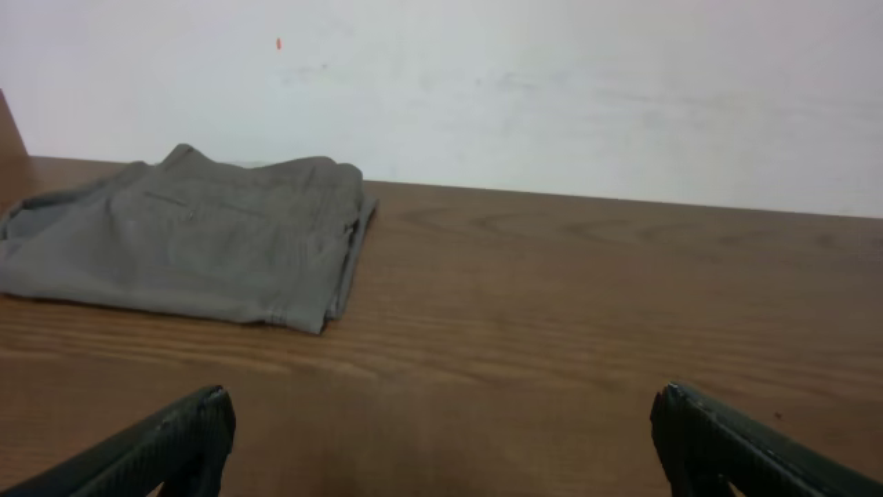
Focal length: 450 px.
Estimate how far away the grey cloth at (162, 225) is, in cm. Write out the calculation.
True span ≈ 35.0 cm
Endpoints: (14, 207), (359, 250)
Span in pixels = sqrt((359 - 14)^2 + (250 - 207)^2) = 348 px
Distance = focal length * true span / span in pixels = 450 * 35.0 / 348 = 45.3 cm
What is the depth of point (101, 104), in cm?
55.6
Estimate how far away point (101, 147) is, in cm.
58.4
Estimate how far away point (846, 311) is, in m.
0.44
